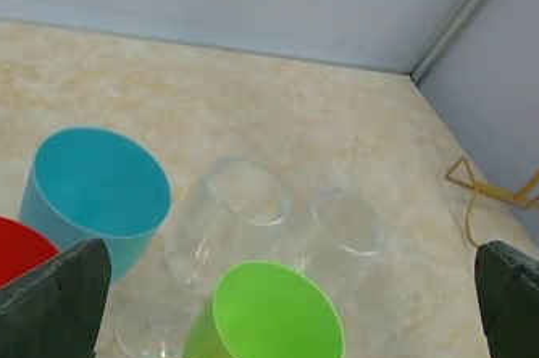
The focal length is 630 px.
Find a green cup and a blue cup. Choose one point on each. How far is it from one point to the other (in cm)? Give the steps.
Green cup: pixel (268, 334), depth ~ 40.8 cm
Blue cup: pixel (96, 186), depth ~ 41.3 cm
Offset in the image plane ~ 14.8 cm
Depth offset = 41.3 - 40.8 = 0.5 cm
Total distance = sqrt(offset in the image plane**2 + depth offset**2) = sqrt(14.8**2 + 0.5**2) = 14.8 cm
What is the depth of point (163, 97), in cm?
71.6
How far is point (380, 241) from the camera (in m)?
0.431
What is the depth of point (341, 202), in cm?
44.2
